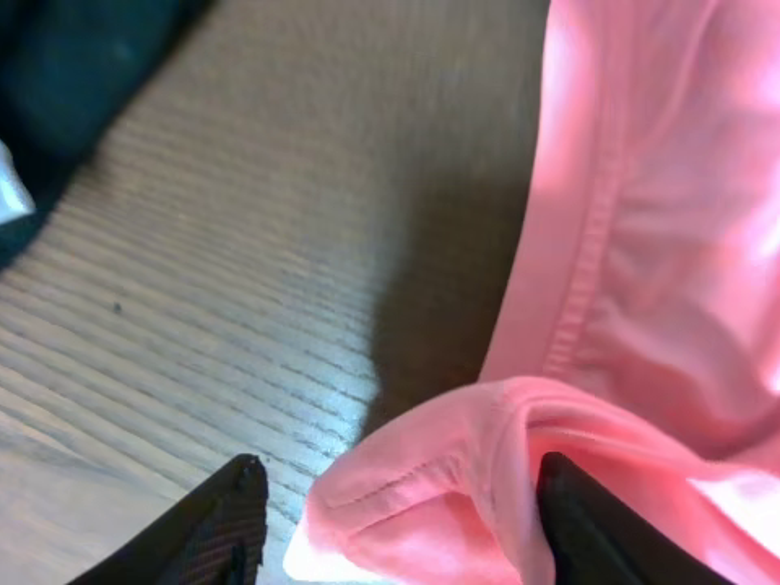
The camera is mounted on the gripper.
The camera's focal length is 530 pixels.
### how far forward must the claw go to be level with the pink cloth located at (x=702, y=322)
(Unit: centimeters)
Roughly 4.0 centimeters.

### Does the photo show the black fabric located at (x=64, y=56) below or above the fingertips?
In the photo, the black fabric located at (x=64, y=56) is above the fingertips.

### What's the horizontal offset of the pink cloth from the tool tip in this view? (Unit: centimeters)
Roughly 7.6 centimeters to the right for the pink cloth.

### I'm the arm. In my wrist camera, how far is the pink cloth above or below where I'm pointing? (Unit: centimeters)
The pink cloth is 1.0 centimeters up.

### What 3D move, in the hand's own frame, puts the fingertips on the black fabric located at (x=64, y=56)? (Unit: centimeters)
Using the gripper's own axes, the move from the fingertips to the black fabric located at (x=64, y=56) is 7.9 centimeters to the left, 6.8 centimeters up and 6.8 centimeters forward.

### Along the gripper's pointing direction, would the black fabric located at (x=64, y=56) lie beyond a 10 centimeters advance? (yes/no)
No.

